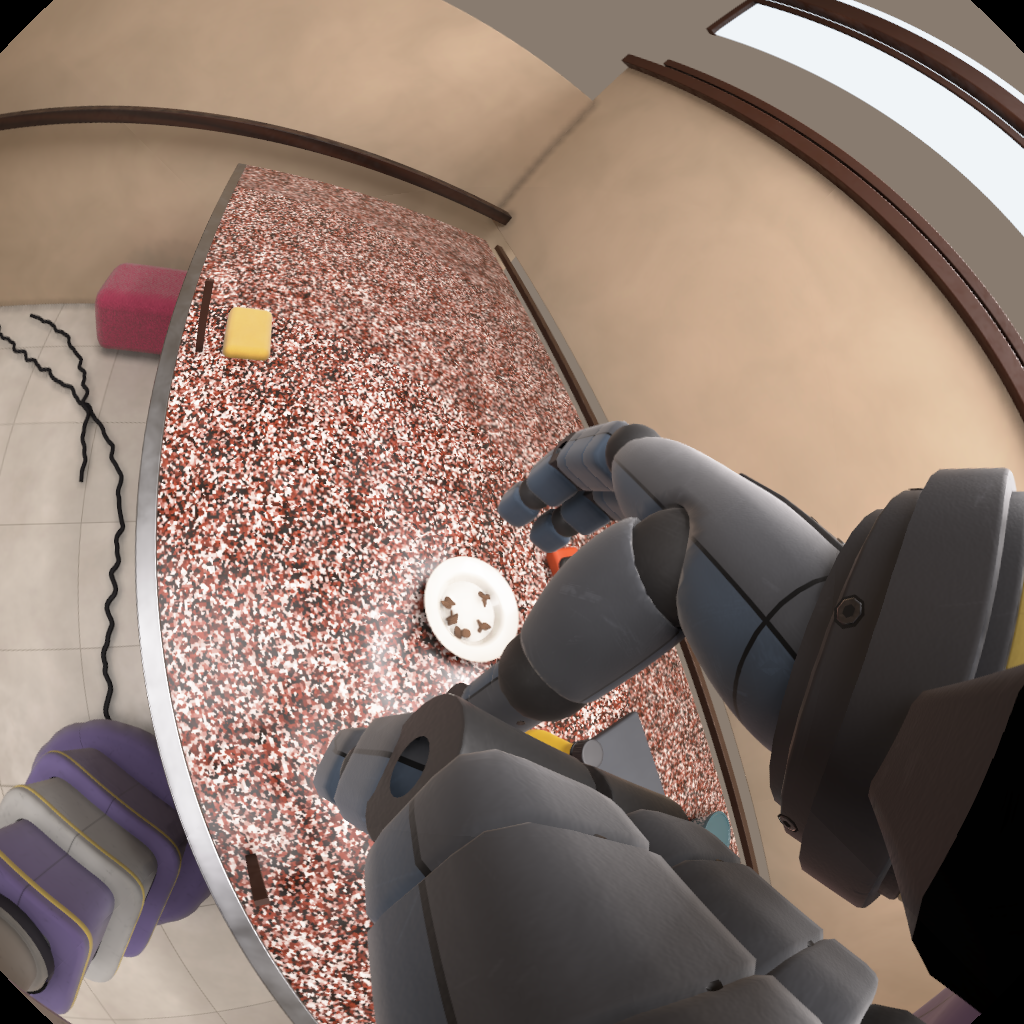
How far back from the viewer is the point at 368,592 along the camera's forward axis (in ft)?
1.596

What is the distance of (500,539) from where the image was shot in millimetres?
666

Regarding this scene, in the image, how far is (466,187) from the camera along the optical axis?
1.387m

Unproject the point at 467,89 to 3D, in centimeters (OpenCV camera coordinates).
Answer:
(-16.4, -155.6, 95.0)

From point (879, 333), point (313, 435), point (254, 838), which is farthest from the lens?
point (879, 333)

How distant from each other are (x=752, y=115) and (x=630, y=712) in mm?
1571

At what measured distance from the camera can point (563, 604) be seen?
7.7 cm

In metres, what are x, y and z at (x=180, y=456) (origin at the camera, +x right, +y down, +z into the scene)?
(-0.409, -0.068, 0.394)

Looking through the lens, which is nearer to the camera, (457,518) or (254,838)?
(254,838)

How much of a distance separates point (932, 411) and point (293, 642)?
1.192 m

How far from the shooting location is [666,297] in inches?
39.89

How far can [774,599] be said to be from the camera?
46 millimetres

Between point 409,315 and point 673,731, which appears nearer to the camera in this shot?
point 673,731

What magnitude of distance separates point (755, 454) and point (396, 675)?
0.895 metres

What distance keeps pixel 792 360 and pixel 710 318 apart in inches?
9.98

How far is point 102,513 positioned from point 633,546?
1557 millimetres

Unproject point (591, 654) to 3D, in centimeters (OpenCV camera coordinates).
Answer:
(1.5, 2.7, 7.3)

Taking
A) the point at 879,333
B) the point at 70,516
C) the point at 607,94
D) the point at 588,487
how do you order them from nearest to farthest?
1. the point at 588,487
2. the point at 879,333
3. the point at 70,516
4. the point at 607,94

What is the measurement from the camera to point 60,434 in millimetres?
810

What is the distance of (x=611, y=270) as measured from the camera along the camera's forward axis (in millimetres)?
1142

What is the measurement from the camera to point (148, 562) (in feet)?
1.058

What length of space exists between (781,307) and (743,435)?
34.6 cm

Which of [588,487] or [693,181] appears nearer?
[588,487]
